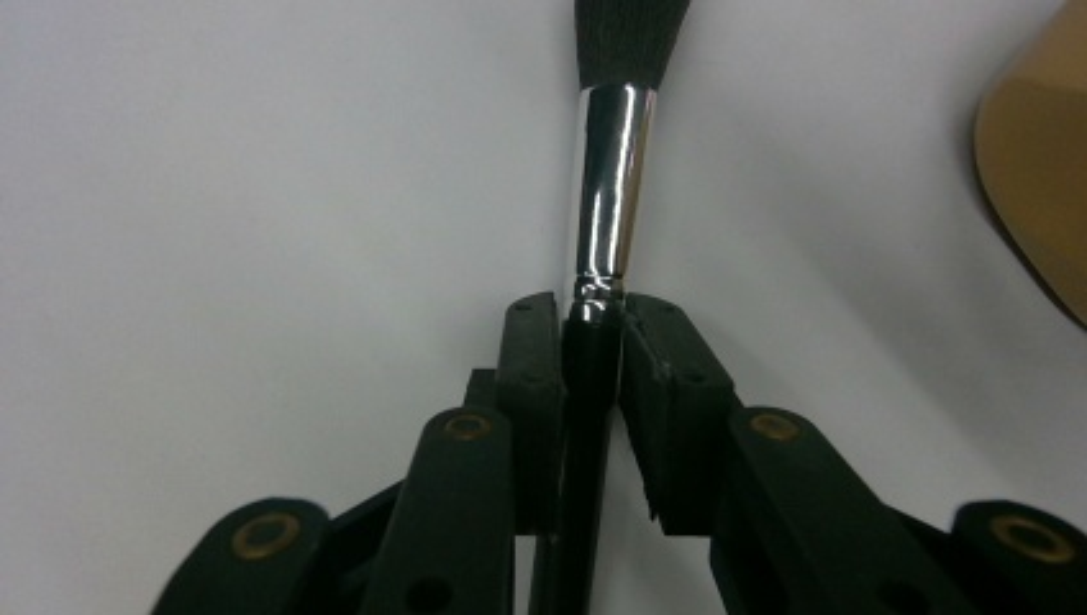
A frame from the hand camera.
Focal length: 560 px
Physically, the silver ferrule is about 3.7 centimeters in length.
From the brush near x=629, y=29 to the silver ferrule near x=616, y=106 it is 1.2 centimeters.
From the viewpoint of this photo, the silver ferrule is 8.8 centimeters away.
